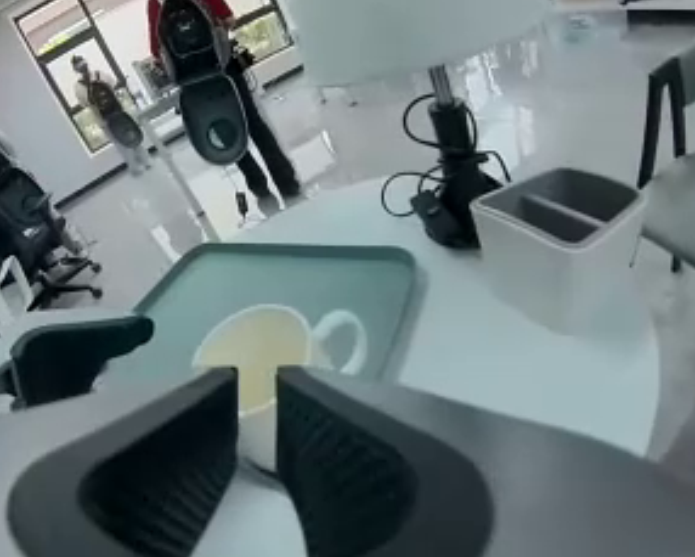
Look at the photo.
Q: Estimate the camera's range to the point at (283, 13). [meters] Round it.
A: 3.8 meters.
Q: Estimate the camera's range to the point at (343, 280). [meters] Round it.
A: 0.4 meters.
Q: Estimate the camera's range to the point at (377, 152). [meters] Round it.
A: 2.1 meters.
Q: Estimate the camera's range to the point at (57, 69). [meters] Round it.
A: 2.8 meters.
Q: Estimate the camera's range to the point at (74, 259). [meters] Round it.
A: 1.9 meters.
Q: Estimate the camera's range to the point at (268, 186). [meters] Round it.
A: 1.9 meters.
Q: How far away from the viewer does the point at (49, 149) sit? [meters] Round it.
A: 3.2 meters.
